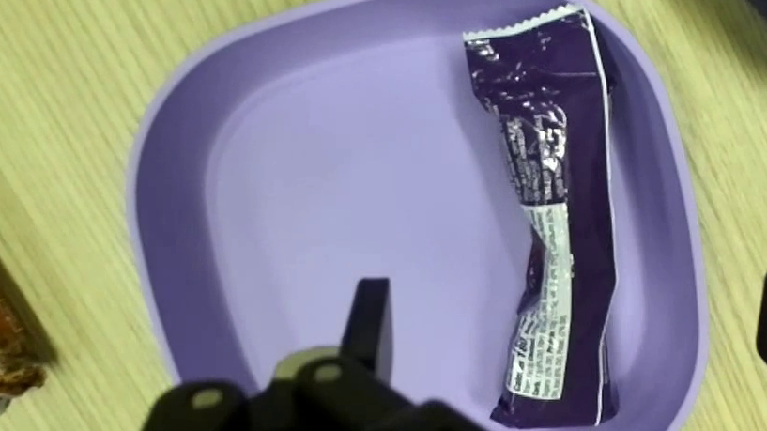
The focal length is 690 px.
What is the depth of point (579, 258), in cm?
21.6
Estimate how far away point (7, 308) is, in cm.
26.2
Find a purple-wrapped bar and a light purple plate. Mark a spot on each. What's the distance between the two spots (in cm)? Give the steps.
Purple-wrapped bar: at (539, 83), depth ≈ 21.1 cm
Light purple plate: at (317, 172), depth ≈ 25.1 cm
Offset across the image ≈ 8.0 cm
Depth offset = 25.1 - 21.1 = 4.0 cm
Distance = √(offset across the image² + depth offset²) = √(8.0² + 4.0²) = 8.9 cm
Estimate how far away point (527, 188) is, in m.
0.21
